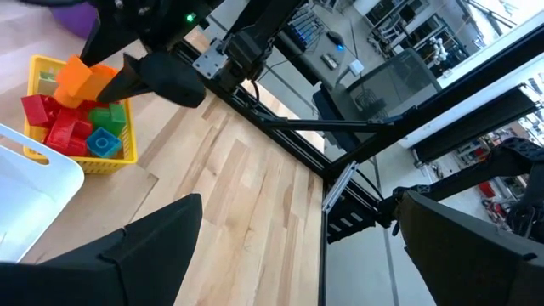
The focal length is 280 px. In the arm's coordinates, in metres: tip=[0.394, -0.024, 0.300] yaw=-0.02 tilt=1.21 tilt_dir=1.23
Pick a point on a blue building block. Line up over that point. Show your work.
Blue building block: at (104, 144)
Going straight down, the gripper lands: below the image
Offset right in the image ≈ -0.077 m
Offset up in the image ≈ 0.189 m
Image right, in the arm's axes = (cos(yaw), sin(yaw)) = (cos(-0.02), sin(-0.02)) = (1.000, -0.020)
Image up, in the arm's axes = (-sin(yaw), cos(yaw)) = (0.020, 1.000)
Move = offset right * image right + offset up * image up = -0.077 * (1.000, -0.020) + 0.189 * (0.020, 1.000) = (-0.073, 0.191) m
New position = tip + move = (0.394, -0.024) + (-0.073, 0.191) = (0.321, 0.167) m
Distance to move = sqrt((-0.073)^2 + 0.191^2) = 0.204 m
Lined up before moving (within 0.02 m)? 0.204 >= 0.02, so no
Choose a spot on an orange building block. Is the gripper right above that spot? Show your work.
Orange building block: at (70, 102)
Going straight down, the gripper lands: below the image
Offset right in the image ≈ -0.129 m
Offset up in the image ≈ 0.202 m
Image right, in the arm's axes = (cos(yaw), sin(yaw)) = (cos(-0.02), sin(-0.02)) = (1.000, -0.020)
Image up, in the arm's axes = (-sin(yaw), cos(yaw)) = (0.020, 1.000)
Move = offset right * image right + offset up * image up = -0.129 * (1.000, -0.020) + 0.202 * (0.020, 1.000) = (-0.125, 0.205) m
New position = tip + move = (0.394, -0.024) + (-0.125, 0.205) = (0.269, 0.181) m
Distance to move = sqrt((-0.125)^2 + 0.205^2) = 0.240 m
Lined up (within 0.02 m)? 0.240 >= 0.02, so no
